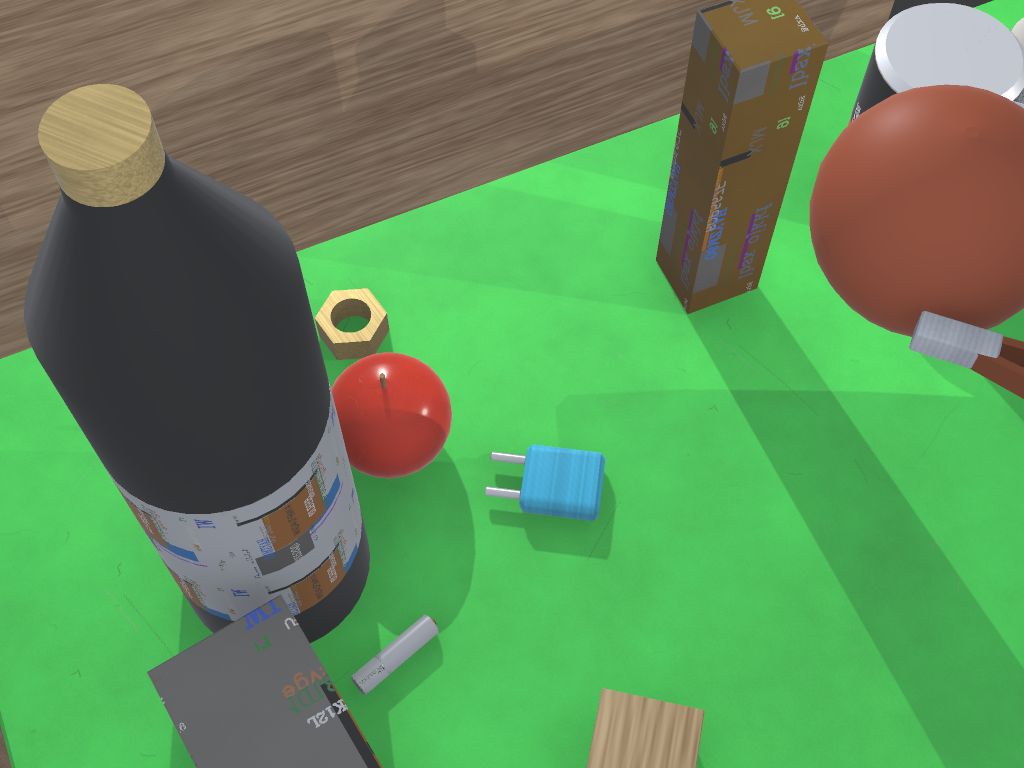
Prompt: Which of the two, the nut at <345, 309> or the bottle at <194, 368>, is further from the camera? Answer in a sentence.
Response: For the nut at <345, 309> versus the bottle at <194, 368>, the deeper object is the nut.

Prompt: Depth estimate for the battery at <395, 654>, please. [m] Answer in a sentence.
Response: The battery at <395, 654> is at a depth of 0.585 m.

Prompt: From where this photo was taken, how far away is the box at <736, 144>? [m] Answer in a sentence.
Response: The depth of the box at <736, 144> is 0.571 m.

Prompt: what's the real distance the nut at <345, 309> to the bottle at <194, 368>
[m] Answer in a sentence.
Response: Measured in 3D, the distance from the nut at <345, 309> to the bottle at <194, 368> is 0.292 m.

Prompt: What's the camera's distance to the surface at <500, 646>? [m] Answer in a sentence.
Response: From the viewpoint of this photo, the surface at <500, 646> is 0.598 m away.

